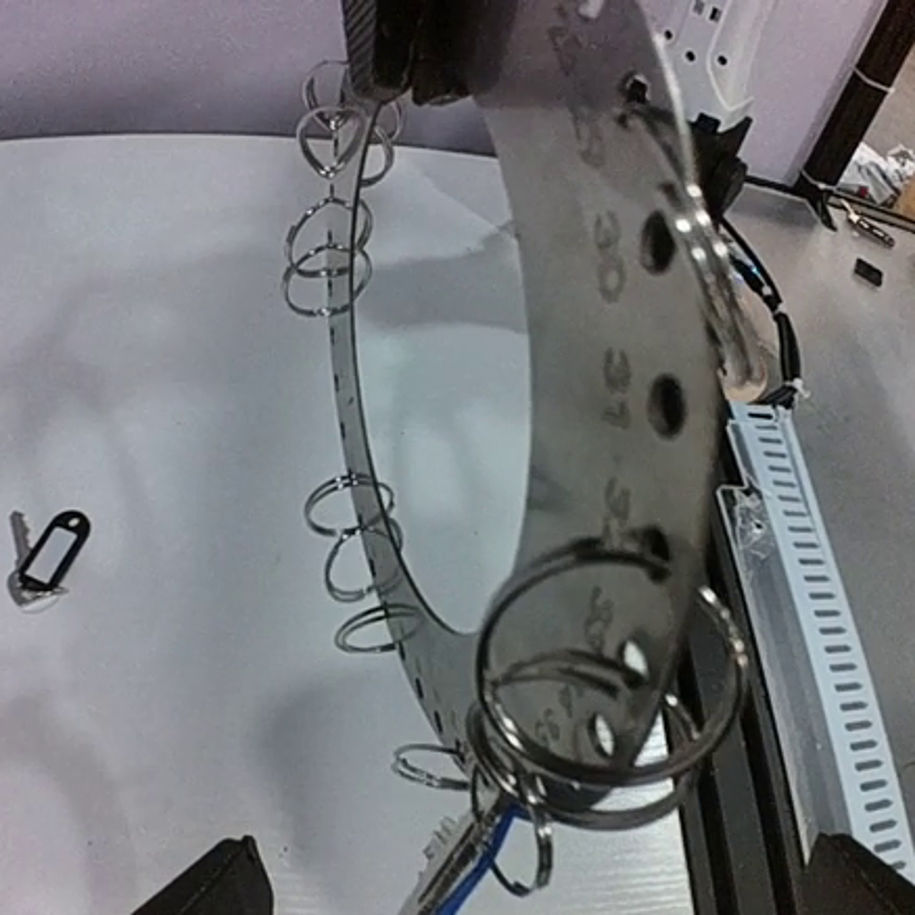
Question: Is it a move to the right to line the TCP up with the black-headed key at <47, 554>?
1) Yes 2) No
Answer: 2)

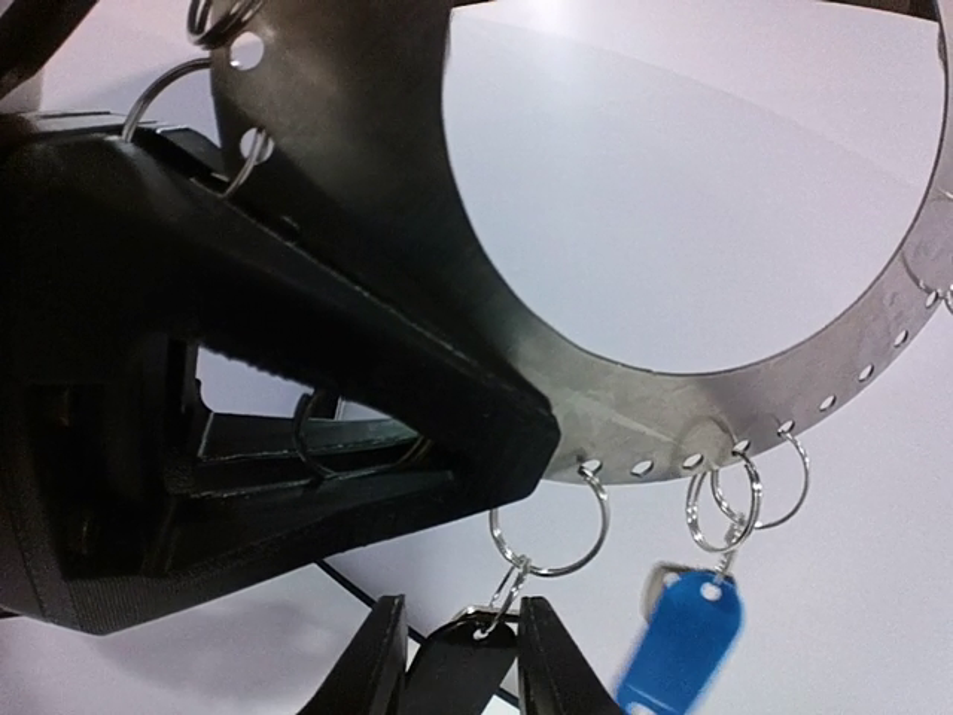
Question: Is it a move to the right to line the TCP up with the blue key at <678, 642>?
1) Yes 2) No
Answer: 1)

